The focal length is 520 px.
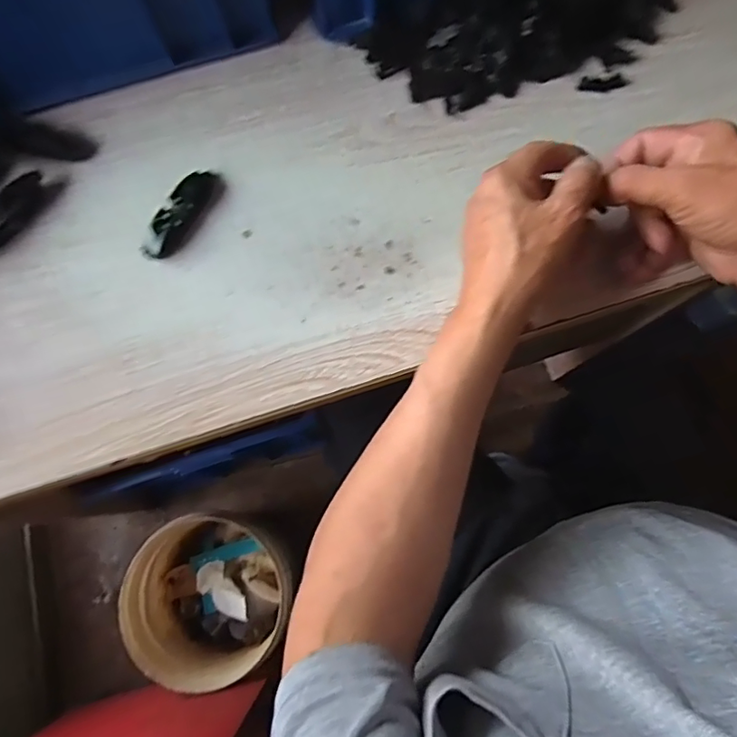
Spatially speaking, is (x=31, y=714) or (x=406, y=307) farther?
(x=31, y=714)

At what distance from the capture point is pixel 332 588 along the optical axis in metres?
0.296

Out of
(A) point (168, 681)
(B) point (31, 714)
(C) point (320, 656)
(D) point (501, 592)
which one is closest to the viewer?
(C) point (320, 656)

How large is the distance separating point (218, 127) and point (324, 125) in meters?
0.086

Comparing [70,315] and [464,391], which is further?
[70,315]

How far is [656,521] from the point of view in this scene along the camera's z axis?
367mm

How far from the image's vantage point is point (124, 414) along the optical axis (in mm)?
376

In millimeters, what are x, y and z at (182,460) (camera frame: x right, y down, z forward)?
(-293, 144, 822)

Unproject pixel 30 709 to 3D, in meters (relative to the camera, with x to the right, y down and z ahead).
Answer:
(-0.606, 0.611, 0.937)

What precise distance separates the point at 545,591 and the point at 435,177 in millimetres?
313

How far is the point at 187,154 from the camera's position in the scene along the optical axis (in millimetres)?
418

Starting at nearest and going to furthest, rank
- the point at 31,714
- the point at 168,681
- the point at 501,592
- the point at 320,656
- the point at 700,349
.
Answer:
the point at 320,656, the point at 501,592, the point at 700,349, the point at 168,681, the point at 31,714

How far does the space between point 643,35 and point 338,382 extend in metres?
0.375

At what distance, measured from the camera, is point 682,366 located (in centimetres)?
69.3

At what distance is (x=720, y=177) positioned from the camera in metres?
0.310

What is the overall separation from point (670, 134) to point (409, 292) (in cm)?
19.7

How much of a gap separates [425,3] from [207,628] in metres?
0.974

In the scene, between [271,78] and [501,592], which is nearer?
[501,592]

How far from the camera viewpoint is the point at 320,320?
386 mm

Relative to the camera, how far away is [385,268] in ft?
1.291

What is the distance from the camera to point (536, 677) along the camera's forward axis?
0.294 metres

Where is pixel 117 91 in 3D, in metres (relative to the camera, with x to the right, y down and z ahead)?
(-0.207, -0.227, 0.430)

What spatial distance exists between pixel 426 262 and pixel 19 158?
1.086ft
